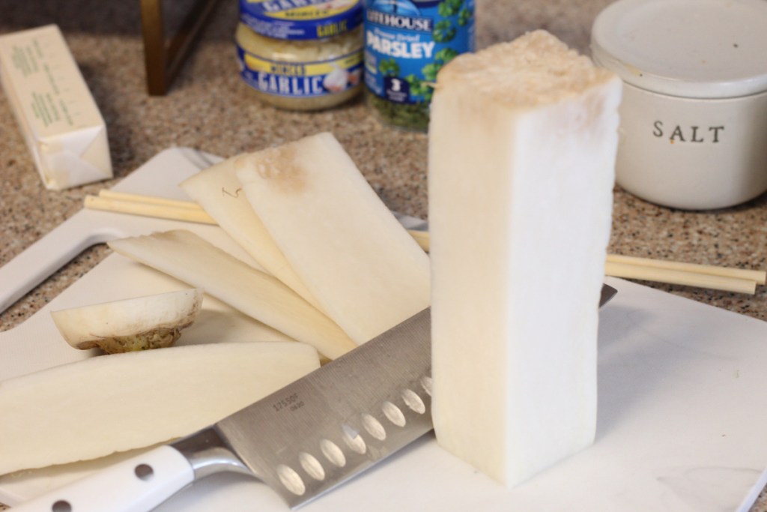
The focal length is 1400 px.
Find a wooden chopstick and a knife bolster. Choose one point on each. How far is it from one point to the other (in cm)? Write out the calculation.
Wooden chopstick: pixel (610, 267), depth ≈ 48.6 cm
Knife bolster: pixel (210, 454), depth ≈ 39.7 cm
Difference across the image ≈ 13.8 cm
Depth difference = 48.6 − 39.7 = 8.9 cm
Distance = √(difference across the image² + depth difference²) = √(13.8² + 8.9²) = 16.4 cm
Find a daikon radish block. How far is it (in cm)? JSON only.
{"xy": [517, 252], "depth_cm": 36.9}
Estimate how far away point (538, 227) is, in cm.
37.0
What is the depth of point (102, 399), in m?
0.42
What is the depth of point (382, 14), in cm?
55.9
